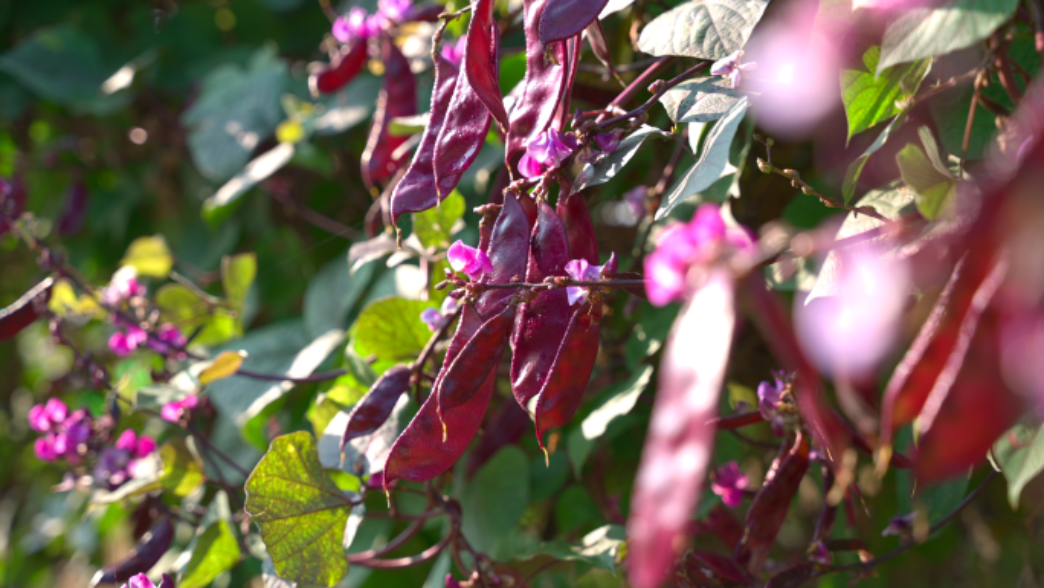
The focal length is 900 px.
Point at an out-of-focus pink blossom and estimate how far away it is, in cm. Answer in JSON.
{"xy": [855, 315], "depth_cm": 19.4}
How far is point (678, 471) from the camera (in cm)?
19.2
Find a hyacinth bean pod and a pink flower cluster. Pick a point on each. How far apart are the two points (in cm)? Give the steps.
Hyacinth bean pod: at (469, 414), depth ≈ 31.3 cm
Pink flower cluster: at (690, 252), depth ≈ 20.6 cm
Gap across the image ≈ 7.7 cm
Depth gap = 31.3 − 20.6 = 10.7 cm
Distance = √(gap across the image² + depth gap²) = √(7.7² + 10.7²) = 13.2 cm
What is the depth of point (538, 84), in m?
0.32
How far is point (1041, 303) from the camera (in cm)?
19.1
